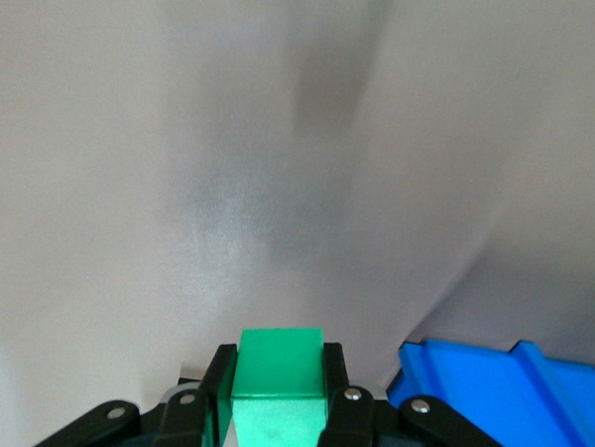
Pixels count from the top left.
| straight-line distance the green cube seen at (x=279, y=387) to the point at (x=180, y=95) | 181 millimetres |
| camera range to the green cube seen at (x=279, y=387) | 139 millimetres |
| the point at (x=443, y=385) depth from viewpoint | 337 millimetres |
| more distant of the point at (x=569, y=240) / the point at (x=543, y=38) | the point at (x=569, y=240) |
| the point at (x=234, y=136) depth | 252 millimetres |
